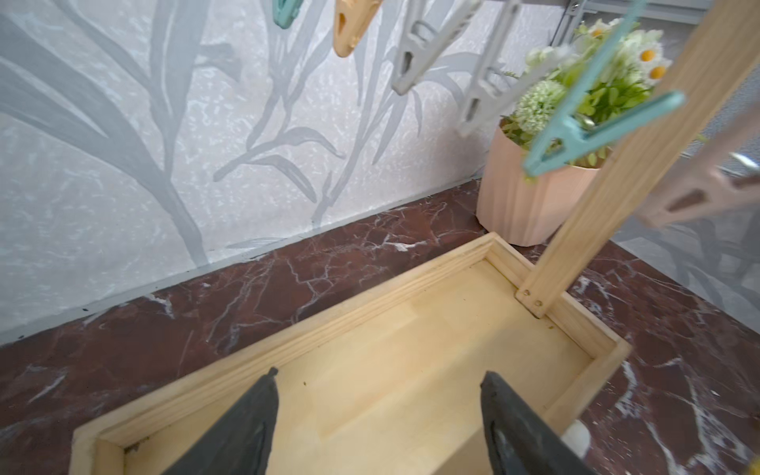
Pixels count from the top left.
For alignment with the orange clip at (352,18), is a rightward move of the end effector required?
nope

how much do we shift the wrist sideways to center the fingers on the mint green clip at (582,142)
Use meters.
right by 0.093 m

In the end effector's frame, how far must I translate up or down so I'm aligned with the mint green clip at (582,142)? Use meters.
up by 0.069 m

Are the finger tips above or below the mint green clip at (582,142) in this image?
below

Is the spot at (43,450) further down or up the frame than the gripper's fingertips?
down

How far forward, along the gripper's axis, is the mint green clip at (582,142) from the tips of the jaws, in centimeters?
about 6.4 cm

